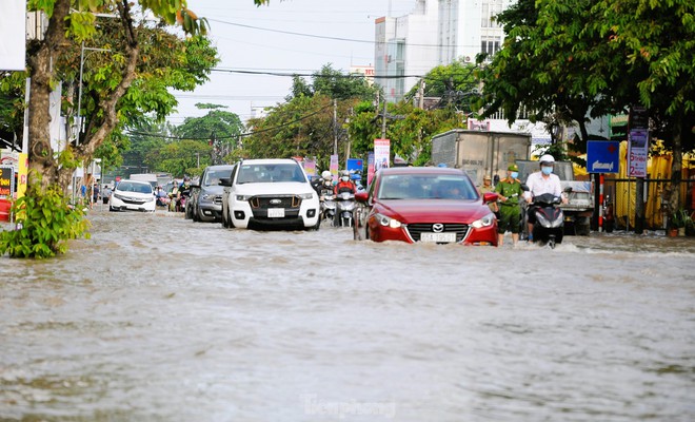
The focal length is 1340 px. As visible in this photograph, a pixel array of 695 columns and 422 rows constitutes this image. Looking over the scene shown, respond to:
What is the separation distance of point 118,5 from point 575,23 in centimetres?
1244

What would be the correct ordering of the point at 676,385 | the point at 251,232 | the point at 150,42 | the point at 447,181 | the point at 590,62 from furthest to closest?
the point at 150,42 > the point at 590,62 > the point at 251,232 > the point at 447,181 > the point at 676,385

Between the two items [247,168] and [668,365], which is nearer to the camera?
[668,365]

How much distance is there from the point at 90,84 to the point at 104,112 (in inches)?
901

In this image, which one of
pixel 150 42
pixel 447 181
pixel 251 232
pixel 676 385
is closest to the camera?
pixel 676 385

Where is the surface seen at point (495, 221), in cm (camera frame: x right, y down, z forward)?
(213, 14, 1928)

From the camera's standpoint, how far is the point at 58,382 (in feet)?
24.3

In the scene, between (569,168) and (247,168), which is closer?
(247,168)

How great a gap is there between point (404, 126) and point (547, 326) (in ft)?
208

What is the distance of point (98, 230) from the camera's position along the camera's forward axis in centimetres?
2816

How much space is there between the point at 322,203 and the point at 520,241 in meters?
12.0

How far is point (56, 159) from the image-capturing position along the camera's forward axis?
18031mm

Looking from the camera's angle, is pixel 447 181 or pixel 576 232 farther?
pixel 576 232

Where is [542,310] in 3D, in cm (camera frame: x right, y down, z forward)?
(166, 85, 1139)

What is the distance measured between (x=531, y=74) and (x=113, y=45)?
65.5ft

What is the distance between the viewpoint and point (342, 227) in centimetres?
3284

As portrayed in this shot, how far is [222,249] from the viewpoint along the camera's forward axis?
65.5 feet

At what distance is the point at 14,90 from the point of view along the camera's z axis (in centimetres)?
5056

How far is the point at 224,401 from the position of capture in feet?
22.2

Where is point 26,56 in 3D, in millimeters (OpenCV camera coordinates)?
(-4609, -2218, 19250)

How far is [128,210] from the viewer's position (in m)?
55.2

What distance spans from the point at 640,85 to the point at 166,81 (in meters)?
22.6

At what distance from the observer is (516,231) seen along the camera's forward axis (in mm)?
24469
